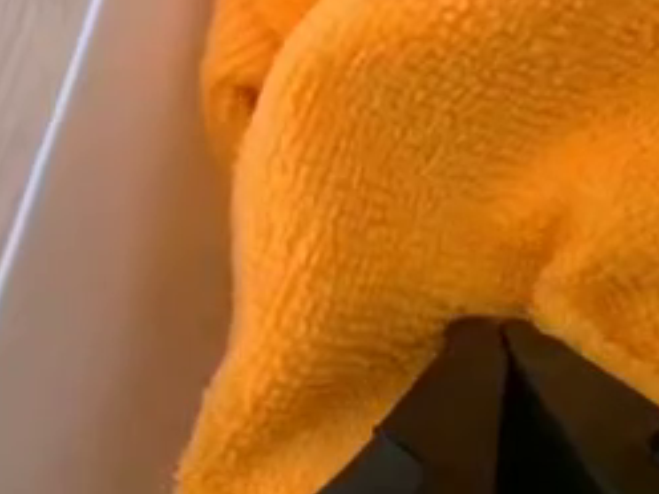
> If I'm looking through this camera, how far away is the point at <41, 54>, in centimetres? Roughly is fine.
21 cm
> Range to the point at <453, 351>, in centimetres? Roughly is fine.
9 cm
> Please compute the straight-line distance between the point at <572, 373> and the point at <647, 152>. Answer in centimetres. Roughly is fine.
3 cm
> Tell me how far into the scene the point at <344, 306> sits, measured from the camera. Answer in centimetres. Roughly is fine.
10 cm
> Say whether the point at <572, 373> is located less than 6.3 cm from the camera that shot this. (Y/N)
N
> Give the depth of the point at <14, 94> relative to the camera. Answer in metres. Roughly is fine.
0.21 m
